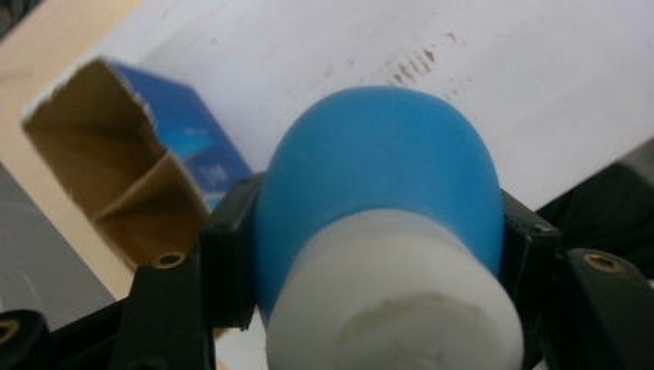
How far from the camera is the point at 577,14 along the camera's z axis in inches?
15.24

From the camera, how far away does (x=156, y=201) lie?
359 mm

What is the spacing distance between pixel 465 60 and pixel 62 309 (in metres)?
1.553

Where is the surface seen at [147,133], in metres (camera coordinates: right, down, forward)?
(-0.235, -0.068, 0.434)

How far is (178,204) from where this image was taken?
41.5 cm

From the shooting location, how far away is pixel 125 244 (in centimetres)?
30.8

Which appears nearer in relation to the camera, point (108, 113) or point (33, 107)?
point (108, 113)

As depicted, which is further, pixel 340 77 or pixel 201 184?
pixel 340 77

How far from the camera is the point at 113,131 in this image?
15.42 inches

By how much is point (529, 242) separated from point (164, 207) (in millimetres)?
392

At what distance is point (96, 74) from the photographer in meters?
0.295

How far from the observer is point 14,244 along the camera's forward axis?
47.19 inches

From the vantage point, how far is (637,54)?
0.390 metres

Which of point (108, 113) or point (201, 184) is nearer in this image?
point (201, 184)

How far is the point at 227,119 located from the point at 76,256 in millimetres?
1141

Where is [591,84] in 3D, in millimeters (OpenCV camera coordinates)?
(317, -122, 399)

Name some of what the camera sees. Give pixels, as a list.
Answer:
- white cap (397, 296)

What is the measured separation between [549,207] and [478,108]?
0.256 m
